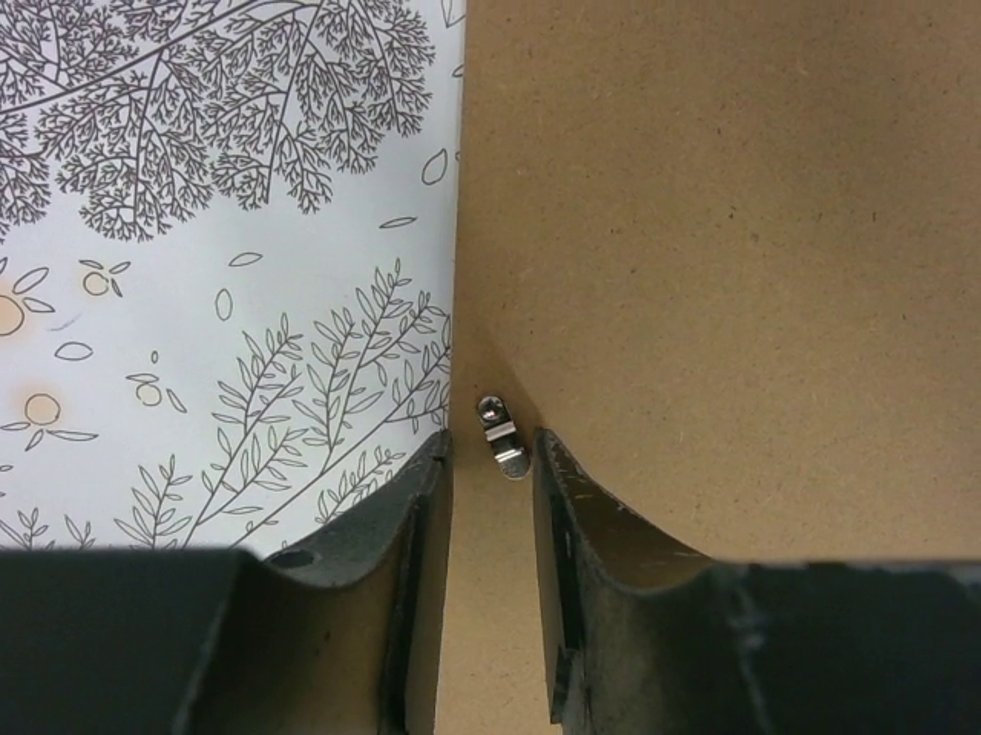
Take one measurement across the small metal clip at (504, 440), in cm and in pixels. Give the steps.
Real size ≈ 2.3 cm
Endpoints: (485, 397), (521, 478)
Apparent size = √((521 − 485)² + (478 − 397)²) = 89 px
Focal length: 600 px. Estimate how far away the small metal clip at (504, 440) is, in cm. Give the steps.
Depth = focal length × real size / apparent size = 600 × 2.3 / 89 = 15.5 cm
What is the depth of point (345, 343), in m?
0.146
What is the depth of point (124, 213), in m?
0.136
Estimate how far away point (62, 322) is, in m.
0.142
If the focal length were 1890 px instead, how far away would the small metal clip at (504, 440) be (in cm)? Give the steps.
Depth = focal length × real size / apparent size = 1890 × 2.3 / 89 = 48.8 cm
